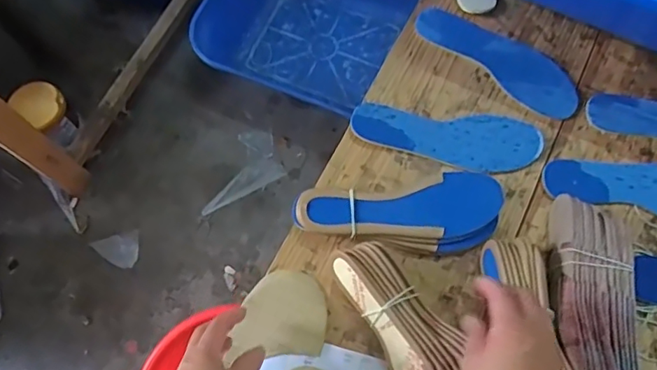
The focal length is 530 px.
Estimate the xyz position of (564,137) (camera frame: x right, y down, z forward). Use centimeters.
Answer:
(30.0, -6.0, 68.3)

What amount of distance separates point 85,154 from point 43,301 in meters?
0.383

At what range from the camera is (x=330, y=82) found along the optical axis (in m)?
1.525

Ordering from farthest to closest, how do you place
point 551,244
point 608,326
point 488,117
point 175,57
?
point 175,57, point 488,117, point 551,244, point 608,326

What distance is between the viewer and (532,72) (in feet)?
2.328

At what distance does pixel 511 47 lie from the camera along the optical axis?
0.726 meters

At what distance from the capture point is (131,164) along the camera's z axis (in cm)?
144.2

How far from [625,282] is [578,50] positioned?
0.332 meters

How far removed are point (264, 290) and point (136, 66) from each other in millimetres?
1030

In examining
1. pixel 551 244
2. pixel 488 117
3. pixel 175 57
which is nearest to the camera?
pixel 551 244

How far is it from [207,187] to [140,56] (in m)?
0.405

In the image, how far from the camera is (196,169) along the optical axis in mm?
1388

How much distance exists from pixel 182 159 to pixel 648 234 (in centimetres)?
108.4

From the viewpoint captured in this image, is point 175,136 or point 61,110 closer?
point 61,110

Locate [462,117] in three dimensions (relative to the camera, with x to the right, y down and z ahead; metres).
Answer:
(0.173, -0.086, 0.690)

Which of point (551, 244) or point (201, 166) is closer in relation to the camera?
point (551, 244)

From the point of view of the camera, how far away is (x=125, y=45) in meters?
1.690

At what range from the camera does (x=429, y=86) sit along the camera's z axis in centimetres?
70.9

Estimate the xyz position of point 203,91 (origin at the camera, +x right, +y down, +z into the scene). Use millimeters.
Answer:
(-356, -266, 1511)

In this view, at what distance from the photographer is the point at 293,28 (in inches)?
62.88

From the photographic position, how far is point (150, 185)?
141.3 cm

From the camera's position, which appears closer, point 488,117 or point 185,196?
point 488,117

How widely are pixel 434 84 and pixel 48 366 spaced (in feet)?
3.744
